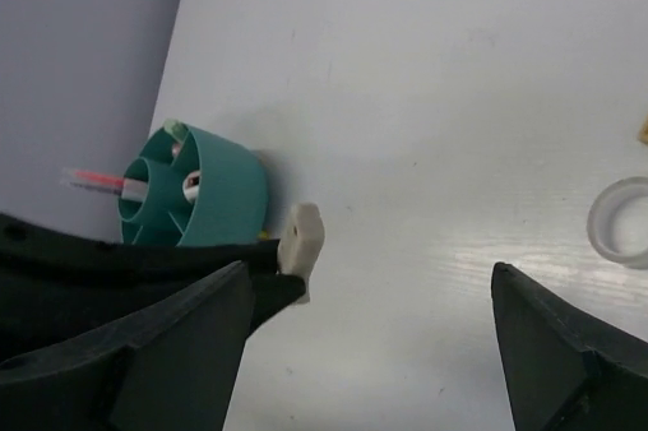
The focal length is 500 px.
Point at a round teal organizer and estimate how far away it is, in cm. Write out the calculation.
Location: (227, 214)
Opposite edges: (148, 185), (265, 185)
Size in pixels = 265 - 148 = 117 px
Physical size ≈ 10.7 cm
Depth = focal length * physical size / size in pixels = 500 * 10.7 / 117 = 45.7 cm
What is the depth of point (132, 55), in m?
0.753
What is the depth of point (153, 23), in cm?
77.6
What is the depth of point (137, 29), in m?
0.758
